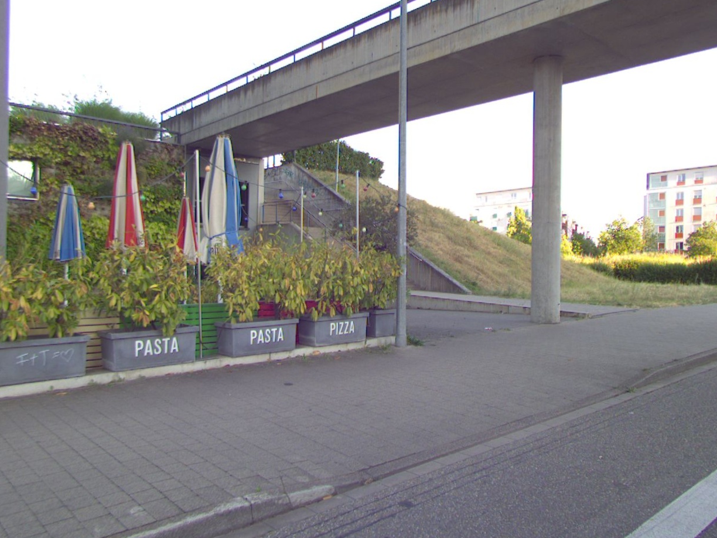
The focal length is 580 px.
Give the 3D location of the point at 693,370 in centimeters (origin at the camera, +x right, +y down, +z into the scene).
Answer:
(443, 129, 783)

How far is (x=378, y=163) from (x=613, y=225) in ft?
165

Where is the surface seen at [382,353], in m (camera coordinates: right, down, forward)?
(0.34, 1.15, 8.27)

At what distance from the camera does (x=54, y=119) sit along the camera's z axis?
21.6 metres

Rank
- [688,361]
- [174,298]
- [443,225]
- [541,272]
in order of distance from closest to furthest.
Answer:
[174,298] → [688,361] → [541,272] → [443,225]

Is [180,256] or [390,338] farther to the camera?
[390,338]

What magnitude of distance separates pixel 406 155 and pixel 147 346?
4706 mm

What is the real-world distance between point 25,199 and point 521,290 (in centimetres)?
1668

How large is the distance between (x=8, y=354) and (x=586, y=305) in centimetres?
1374

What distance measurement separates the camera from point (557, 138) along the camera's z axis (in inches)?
488

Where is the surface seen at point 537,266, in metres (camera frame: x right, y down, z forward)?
(3.84, -0.04, 12.59)

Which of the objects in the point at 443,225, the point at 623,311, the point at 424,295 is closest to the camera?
the point at 623,311

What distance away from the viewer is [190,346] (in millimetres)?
6849

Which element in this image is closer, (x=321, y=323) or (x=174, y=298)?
(x=174, y=298)

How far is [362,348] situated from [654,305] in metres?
11.3

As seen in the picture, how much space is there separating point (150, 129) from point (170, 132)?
1.47m

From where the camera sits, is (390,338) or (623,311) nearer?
(390,338)

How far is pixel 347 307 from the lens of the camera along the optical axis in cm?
838

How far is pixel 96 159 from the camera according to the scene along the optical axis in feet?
63.3

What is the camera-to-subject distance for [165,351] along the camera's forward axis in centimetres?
663

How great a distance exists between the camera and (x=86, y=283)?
20.1ft

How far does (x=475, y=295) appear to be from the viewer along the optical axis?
18.2 meters

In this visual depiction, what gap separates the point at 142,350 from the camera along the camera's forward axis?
6467 millimetres
